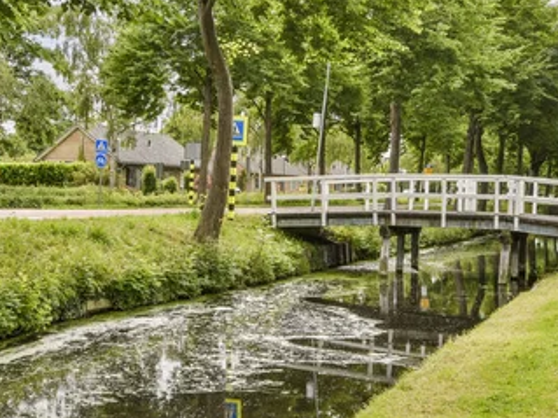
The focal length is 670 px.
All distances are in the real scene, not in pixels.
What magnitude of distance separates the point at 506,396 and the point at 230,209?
15.6 m

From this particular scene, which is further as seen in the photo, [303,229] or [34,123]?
[34,123]

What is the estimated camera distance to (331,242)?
2302 centimetres

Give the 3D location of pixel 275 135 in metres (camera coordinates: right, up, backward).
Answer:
(-0.21, 4.22, -38.17)

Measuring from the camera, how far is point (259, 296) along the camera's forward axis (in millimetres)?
15955

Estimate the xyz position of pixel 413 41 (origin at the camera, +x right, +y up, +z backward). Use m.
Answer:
(4.42, 5.52, -21.89)

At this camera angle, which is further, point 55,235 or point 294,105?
point 294,105

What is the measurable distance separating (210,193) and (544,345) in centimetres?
1015

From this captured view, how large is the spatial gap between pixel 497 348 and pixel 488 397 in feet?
7.84

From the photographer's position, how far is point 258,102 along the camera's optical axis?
111 feet

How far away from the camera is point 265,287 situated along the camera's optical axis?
1743 centimetres

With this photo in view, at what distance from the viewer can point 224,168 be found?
16.7m

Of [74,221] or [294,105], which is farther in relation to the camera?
[294,105]

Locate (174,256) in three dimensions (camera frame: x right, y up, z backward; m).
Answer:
(-2.43, -1.09, -15.47)

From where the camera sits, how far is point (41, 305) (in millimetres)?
11533

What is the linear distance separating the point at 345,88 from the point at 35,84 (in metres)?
15.5

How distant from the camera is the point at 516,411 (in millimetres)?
6219

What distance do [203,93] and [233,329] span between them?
52.6 feet

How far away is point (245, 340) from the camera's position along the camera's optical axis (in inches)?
449

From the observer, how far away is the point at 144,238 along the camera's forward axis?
15835 mm

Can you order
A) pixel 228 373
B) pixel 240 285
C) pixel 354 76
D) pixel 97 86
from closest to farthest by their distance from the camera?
pixel 228 373 → pixel 240 285 → pixel 354 76 → pixel 97 86

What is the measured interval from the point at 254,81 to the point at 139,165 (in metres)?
26.8

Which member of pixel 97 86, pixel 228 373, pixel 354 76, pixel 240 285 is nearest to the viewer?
pixel 228 373
